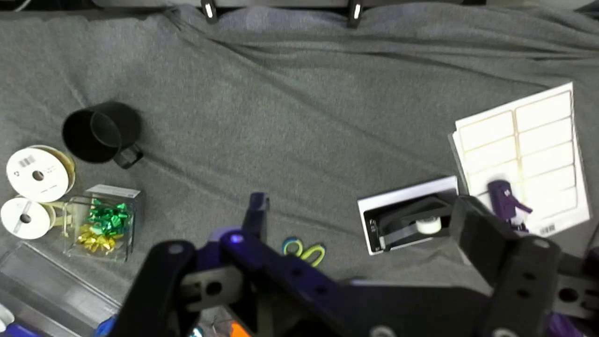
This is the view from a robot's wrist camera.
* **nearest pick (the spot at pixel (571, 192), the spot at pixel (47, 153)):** spot at pixel (47, 153)
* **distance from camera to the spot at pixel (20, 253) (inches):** 25.9
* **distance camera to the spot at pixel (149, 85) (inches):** 23.0
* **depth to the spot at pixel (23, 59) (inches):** 21.7
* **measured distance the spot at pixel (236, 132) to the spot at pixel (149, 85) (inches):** 6.4
